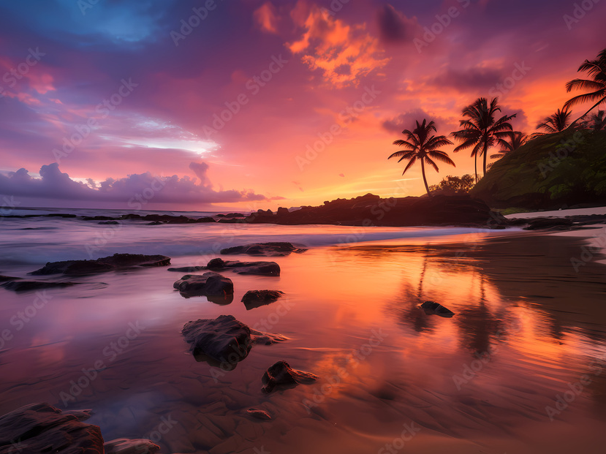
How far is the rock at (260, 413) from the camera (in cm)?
172.9
